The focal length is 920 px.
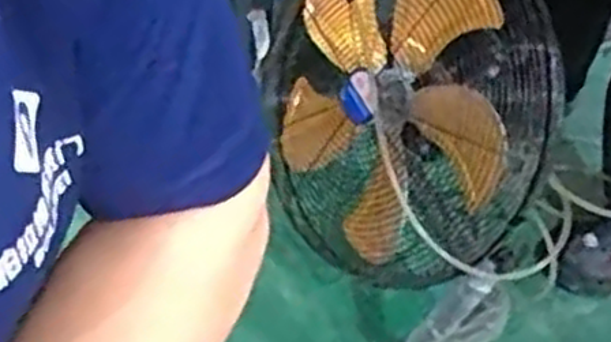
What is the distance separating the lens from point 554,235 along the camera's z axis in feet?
4.504

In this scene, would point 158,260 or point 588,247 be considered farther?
point 588,247

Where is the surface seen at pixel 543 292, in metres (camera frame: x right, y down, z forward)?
(0.381, 0.194, 1.488)

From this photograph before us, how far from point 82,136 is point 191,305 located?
9.7cm

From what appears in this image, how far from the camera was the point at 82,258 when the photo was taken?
0.363 metres

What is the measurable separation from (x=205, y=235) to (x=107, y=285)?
0.043m

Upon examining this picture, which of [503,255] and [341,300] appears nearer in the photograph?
[503,255]

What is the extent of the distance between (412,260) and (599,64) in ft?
1.757

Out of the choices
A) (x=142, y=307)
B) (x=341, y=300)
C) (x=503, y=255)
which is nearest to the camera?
(x=142, y=307)

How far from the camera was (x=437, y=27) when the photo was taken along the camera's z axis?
120.7 cm

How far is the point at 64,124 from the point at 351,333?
3.892 feet

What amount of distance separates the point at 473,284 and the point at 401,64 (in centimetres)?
31.3

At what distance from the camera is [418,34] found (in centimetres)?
123.4

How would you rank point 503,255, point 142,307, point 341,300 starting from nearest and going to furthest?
point 142,307 < point 503,255 < point 341,300

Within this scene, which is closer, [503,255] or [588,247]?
[503,255]

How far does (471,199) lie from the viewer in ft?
3.979

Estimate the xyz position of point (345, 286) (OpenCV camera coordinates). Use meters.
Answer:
(0.064, 0.182, 1.471)

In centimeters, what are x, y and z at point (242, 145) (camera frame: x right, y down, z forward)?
(-2.6, -1.1, 37.2)

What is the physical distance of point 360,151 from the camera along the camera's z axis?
142.3cm

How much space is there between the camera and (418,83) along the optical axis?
1.258m

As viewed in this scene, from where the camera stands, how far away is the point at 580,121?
1.664 meters

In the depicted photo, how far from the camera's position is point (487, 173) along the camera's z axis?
1175 millimetres
